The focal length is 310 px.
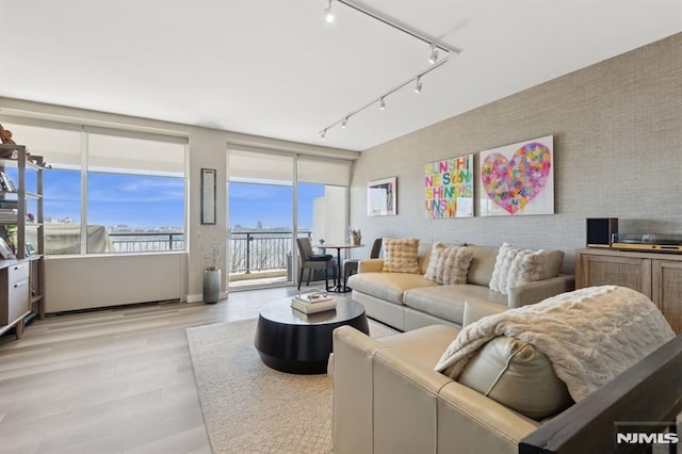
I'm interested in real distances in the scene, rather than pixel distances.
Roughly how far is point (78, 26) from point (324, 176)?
13.7 ft

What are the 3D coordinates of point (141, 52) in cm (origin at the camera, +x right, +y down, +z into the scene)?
(-170, -148, 259)

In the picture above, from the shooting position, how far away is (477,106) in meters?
3.73

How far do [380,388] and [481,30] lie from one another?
8.37 ft

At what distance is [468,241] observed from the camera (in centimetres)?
394

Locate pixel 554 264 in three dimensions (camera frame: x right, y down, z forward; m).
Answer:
(1.93, 0.34, 2.75)

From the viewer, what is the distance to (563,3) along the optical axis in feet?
6.63

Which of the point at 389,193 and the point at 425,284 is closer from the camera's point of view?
the point at 425,284

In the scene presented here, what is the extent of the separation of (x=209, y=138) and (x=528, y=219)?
14.4 ft

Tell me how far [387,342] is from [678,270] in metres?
1.97

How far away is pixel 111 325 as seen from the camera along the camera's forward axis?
3449mm

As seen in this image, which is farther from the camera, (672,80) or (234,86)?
(234,86)

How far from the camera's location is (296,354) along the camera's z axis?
228 centimetres

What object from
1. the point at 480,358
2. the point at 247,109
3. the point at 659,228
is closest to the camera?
the point at 480,358

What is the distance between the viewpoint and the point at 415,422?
3.14 feet

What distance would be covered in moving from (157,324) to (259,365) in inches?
68.7

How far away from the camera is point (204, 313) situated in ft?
12.8

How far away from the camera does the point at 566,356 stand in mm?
788

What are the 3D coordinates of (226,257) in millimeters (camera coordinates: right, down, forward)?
(-1809, 480, 4816)

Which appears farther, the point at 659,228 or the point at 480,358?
the point at 659,228

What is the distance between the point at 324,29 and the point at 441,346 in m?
2.34

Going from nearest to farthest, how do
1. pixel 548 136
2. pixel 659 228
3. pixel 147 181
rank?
pixel 659 228
pixel 548 136
pixel 147 181

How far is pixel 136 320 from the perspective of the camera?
3.63 m
